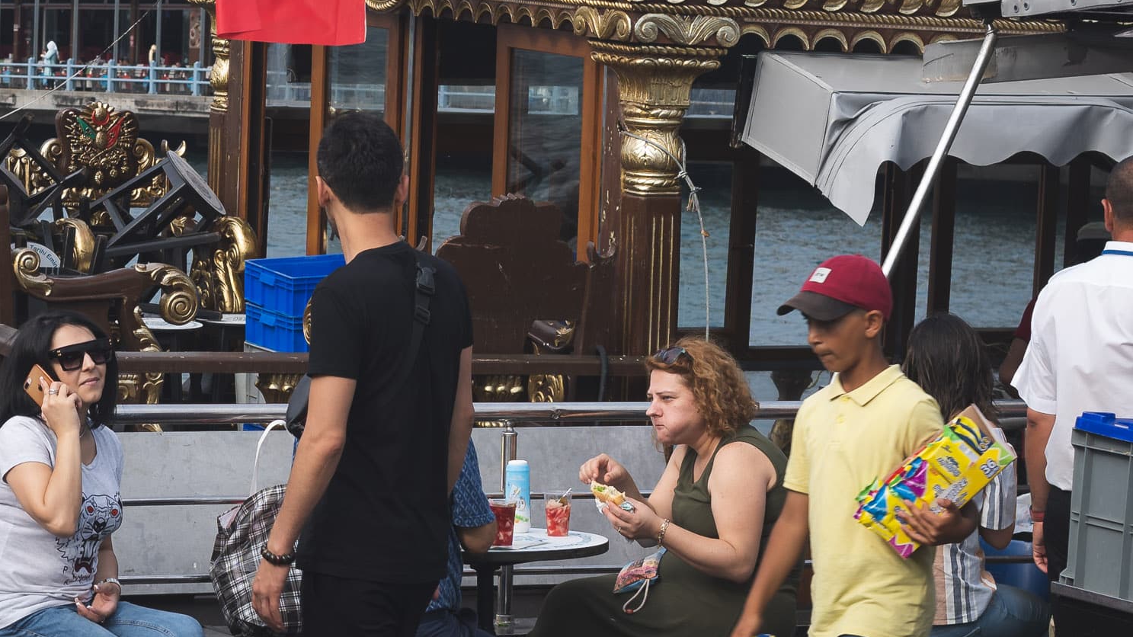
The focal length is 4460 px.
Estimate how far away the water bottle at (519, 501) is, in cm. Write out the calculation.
Opposite edges: (516, 458), (518, 535)
True size ~ 25.1 cm
Apparent size = sqrt((518 - 516)**2 + (535 - 458)**2) = 77 px
Depth = focal length * true size / apparent size = 4460 * 25.1 / 77 = 1453.8 cm
